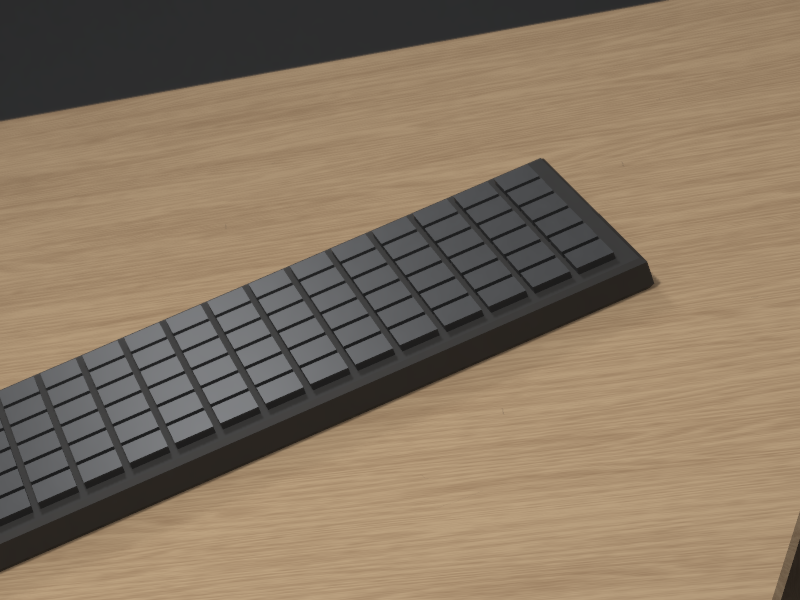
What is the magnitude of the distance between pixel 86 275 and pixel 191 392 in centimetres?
19.4

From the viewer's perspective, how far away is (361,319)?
113.9cm

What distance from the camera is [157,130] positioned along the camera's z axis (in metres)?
1.44

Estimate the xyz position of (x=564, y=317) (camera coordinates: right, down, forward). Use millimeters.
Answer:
(64, 7, 1109)

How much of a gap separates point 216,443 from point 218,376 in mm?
49

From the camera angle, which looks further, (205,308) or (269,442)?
(205,308)

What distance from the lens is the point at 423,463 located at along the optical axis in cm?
105.3

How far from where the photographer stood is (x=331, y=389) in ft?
3.60

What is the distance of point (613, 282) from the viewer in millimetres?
1110

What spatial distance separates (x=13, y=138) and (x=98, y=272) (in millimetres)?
215

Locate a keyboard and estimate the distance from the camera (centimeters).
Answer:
[301,353], 112.7 centimeters

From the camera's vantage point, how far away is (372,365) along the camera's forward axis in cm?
110.5

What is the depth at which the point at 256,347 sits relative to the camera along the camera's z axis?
3.756 feet

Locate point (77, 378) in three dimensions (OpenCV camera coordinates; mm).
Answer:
(-133, 32, 1174)

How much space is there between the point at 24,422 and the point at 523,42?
360 mm

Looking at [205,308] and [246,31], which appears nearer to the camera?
[205,308]

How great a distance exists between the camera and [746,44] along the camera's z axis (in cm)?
129.5
